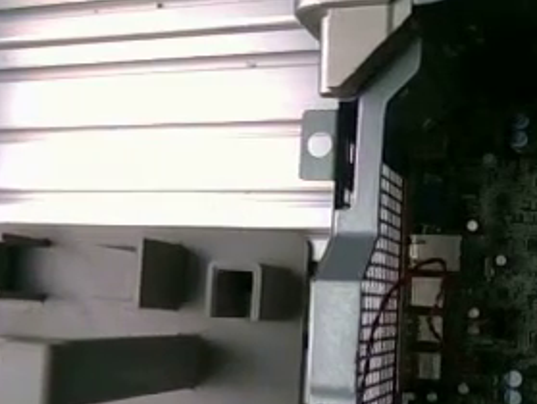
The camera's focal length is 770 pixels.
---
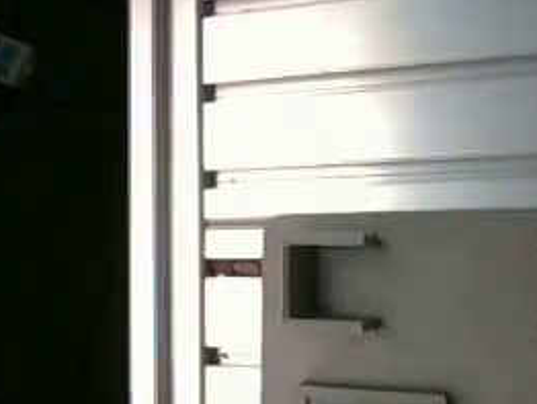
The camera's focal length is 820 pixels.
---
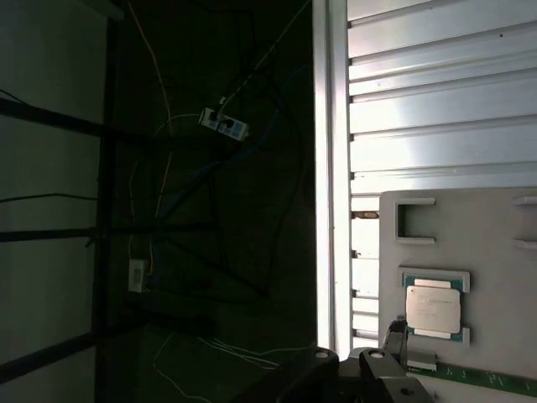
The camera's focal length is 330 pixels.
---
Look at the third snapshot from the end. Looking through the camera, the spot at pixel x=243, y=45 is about 40.3 cm away.
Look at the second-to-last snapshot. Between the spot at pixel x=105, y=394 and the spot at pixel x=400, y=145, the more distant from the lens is the spot at pixel x=105, y=394.
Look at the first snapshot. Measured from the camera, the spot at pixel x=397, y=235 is 28.4 cm away.
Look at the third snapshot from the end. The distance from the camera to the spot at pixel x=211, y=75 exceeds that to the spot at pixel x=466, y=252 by 8.5 cm.
